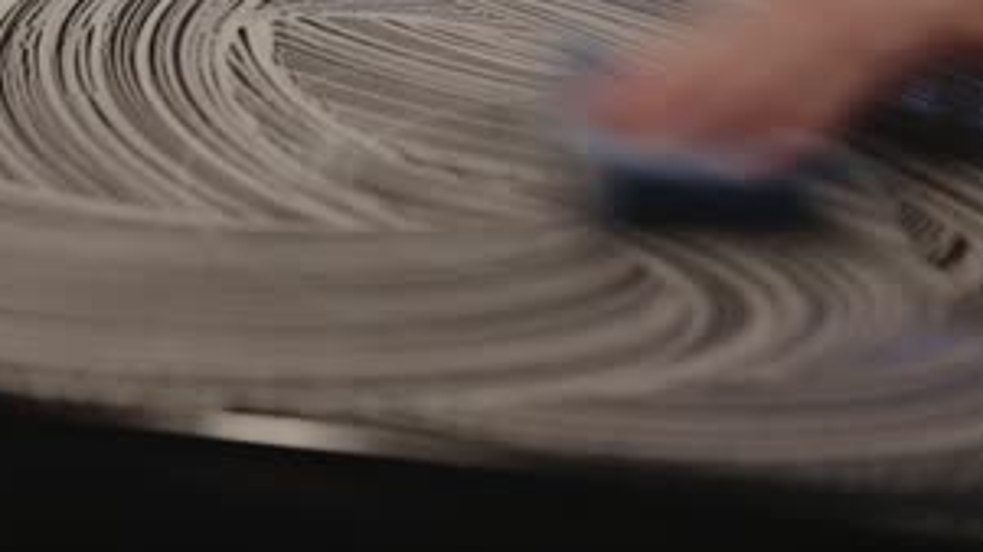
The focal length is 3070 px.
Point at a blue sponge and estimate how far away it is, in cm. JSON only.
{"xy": [690, 187], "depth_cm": 136.2}
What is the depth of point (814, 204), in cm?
136.5
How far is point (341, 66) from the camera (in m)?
1.514
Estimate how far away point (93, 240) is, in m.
1.337
